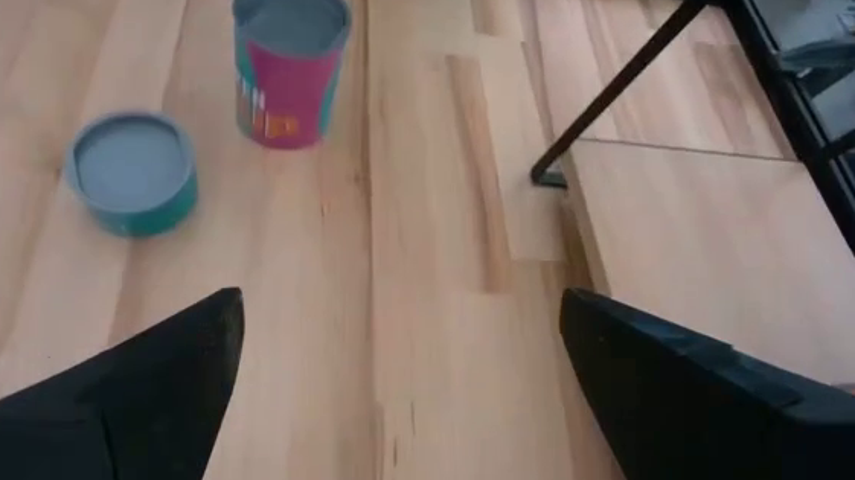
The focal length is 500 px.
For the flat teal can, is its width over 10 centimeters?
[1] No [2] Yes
[1]
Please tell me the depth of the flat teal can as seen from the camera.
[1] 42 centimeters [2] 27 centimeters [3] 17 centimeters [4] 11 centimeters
[2]
